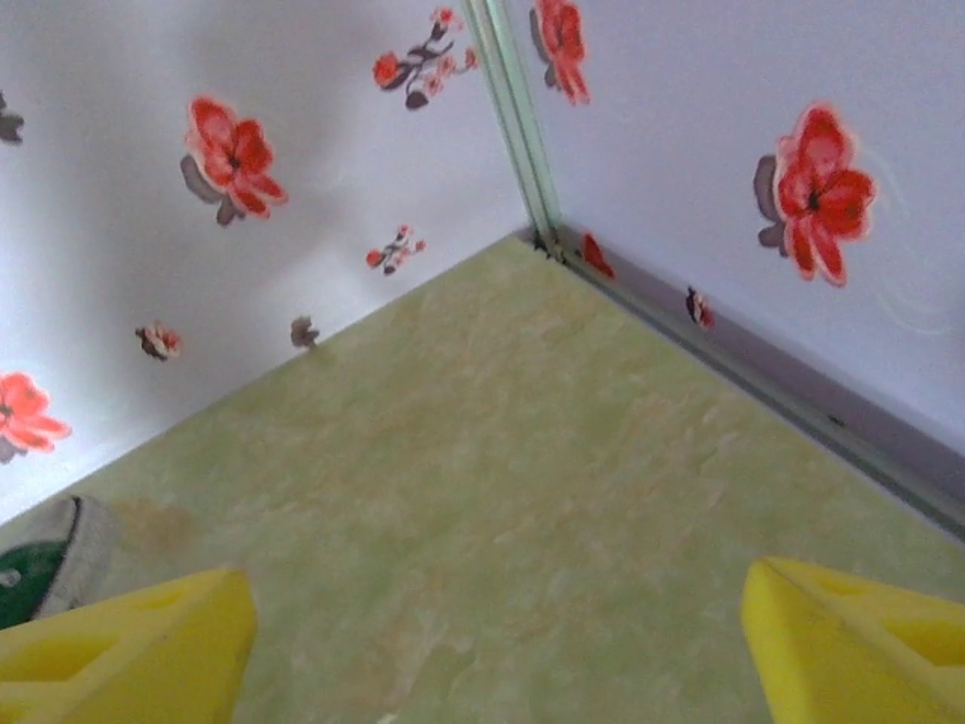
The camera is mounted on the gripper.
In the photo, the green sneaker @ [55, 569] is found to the left of the gripper.
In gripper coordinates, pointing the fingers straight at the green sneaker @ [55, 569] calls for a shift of 26.0 centimeters left and 18.5 centimeters down.
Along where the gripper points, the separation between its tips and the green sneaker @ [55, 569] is 19.4 centimeters.
